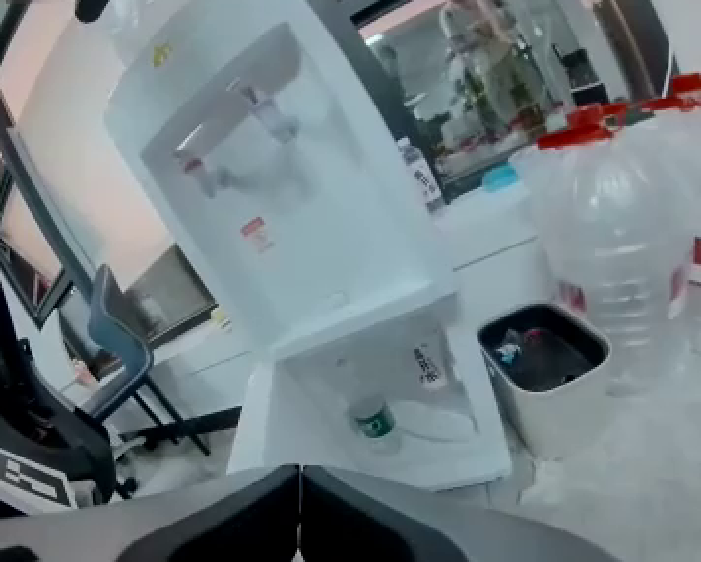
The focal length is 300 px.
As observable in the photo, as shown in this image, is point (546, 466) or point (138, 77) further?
point (546, 466)

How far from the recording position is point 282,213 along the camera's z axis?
369 millimetres

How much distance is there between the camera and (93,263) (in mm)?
1317

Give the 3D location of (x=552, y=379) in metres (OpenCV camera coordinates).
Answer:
(0.362, 0.161, 0.467)

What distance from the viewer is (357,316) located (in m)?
0.37

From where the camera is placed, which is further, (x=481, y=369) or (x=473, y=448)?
(x=473, y=448)

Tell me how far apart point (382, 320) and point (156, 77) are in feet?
1.34

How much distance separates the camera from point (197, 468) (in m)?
0.88

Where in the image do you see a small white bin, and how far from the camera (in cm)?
(548,353), 52.2 cm

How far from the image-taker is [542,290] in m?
0.67

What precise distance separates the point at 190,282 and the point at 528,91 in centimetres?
163.8

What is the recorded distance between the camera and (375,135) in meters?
0.30

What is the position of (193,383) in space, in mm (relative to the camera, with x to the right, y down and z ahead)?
(-590, 379, 980)

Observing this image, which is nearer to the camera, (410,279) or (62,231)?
(410,279)

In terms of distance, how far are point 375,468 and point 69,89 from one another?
1962mm

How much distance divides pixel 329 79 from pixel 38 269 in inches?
97.51

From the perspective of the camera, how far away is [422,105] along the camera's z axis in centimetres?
92.1

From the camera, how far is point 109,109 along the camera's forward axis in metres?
0.31
